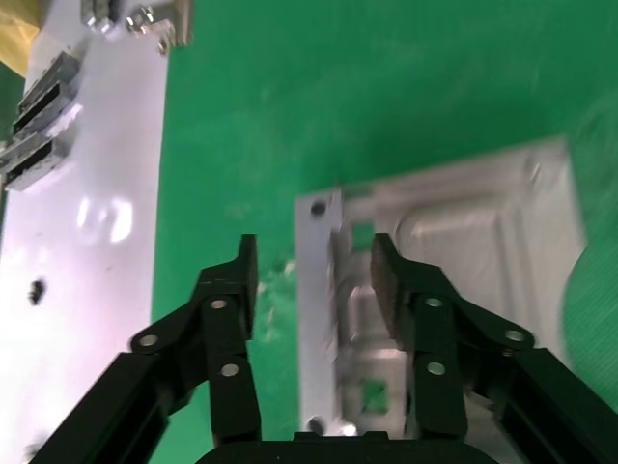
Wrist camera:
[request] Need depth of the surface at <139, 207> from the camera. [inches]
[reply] about 17.4 inches
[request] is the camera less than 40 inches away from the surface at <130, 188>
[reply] yes
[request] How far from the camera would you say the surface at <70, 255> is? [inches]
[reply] about 19.4 inches
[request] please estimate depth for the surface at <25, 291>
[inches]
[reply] about 21.5 inches
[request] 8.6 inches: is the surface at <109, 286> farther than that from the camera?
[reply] yes
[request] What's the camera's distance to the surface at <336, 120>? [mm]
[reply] about 247 millimeters
